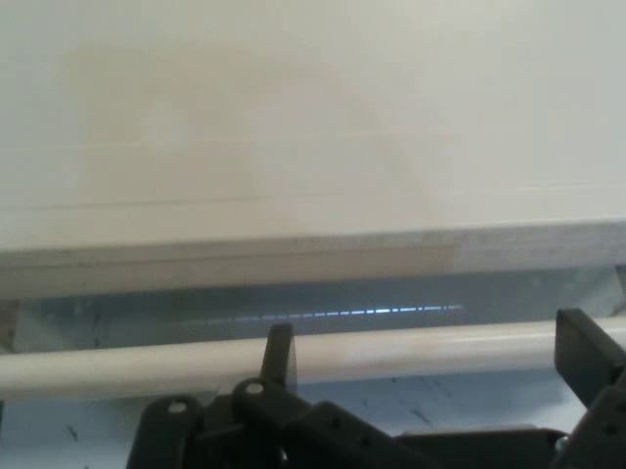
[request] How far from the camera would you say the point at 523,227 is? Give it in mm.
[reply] about 275 mm
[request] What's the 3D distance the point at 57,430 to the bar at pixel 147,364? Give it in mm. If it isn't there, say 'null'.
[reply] about 321 mm
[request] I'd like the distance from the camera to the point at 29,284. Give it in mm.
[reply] about 272 mm
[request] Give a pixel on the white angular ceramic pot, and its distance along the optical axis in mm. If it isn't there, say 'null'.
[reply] null
